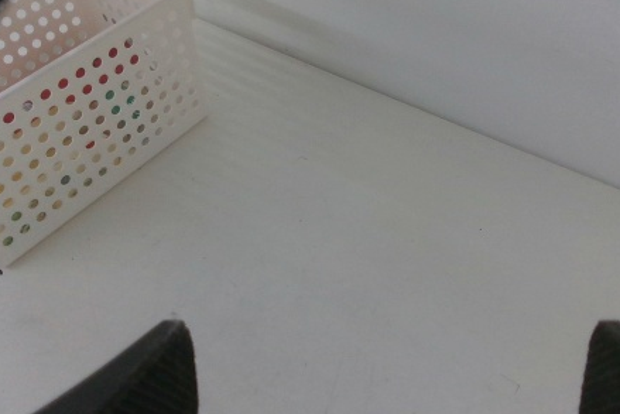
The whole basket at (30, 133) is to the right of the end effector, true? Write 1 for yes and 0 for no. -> 0
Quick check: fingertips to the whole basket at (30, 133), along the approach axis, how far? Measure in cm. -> 35.8 cm forward.
